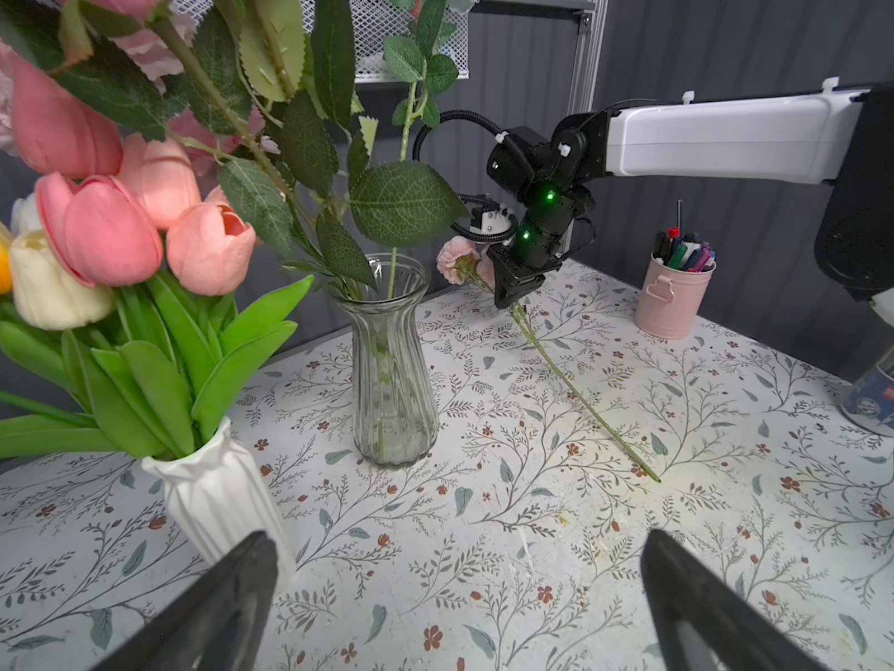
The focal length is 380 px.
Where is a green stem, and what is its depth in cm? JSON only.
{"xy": [39, 409], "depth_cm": 18.8}
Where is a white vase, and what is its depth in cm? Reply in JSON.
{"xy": [218, 497], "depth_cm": 25.3}
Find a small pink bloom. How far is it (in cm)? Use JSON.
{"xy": [210, 239], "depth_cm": 17.2}
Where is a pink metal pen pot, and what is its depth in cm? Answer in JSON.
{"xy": [673, 289], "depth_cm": 58.5}
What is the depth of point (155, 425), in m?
0.217
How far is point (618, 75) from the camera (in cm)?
72.4
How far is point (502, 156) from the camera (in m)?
0.463
